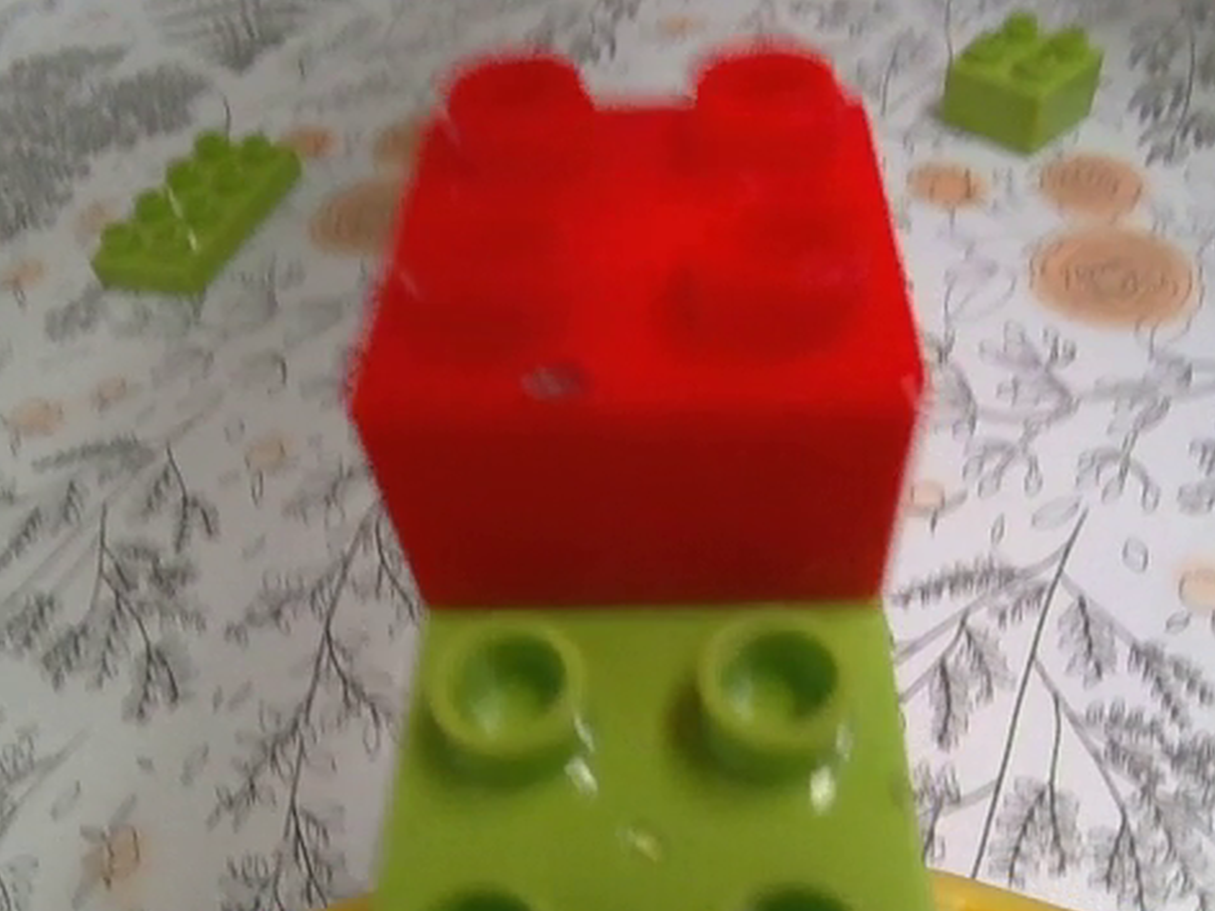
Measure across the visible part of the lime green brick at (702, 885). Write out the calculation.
True size ≈ 3.1 cm
Opposite edges: (379, 885), (925, 885)
Size in the image = 925 - 379 = 546 px
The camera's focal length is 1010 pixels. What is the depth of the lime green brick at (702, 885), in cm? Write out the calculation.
Depth = focal length × true size / size in the image = 1010 × 3.1 / 546 = 5.7 cm
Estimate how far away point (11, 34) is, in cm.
39.9
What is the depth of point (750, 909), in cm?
5.4
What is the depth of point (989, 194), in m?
0.27
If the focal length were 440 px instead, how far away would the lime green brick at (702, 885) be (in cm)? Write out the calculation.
Depth = focal length × true size / size in the image = 440 × 3.1 / 546 = 2.5 cm
